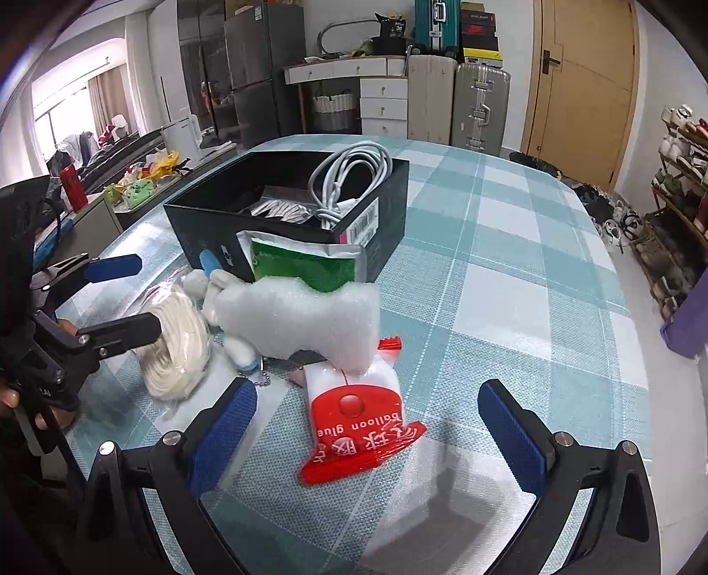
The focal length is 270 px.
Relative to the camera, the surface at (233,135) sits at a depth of 2.2 metres.
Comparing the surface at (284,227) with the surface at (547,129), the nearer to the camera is the surface at (284,227).
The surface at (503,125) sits 1.3 metres from the camera.
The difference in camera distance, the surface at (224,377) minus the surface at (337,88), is -1.6 metres.
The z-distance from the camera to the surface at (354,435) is 0.1 metres.
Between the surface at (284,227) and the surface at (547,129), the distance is 2.4 metres.
